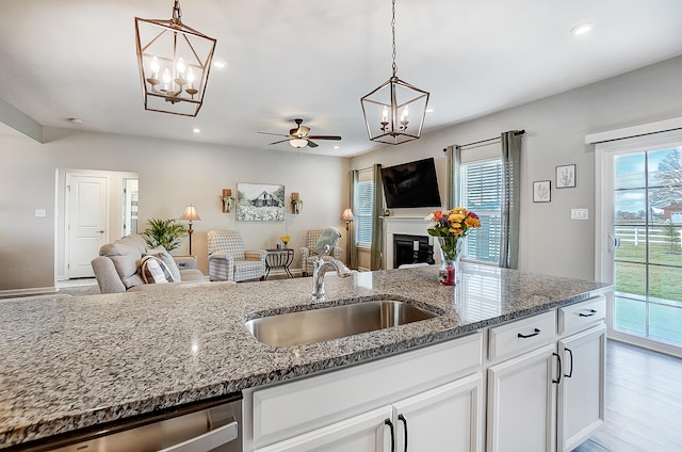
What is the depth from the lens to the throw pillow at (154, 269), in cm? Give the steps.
Edges: (140, 273), (172, 273)
Real size across the view ≈ 31.2 cm
Size in pixels = 172 - 140 = 32 px
Focal length ≈ 320 px
Depth = focal length · real size / size in pixels = 320 · 31.2 / 32 = 312.0 cm
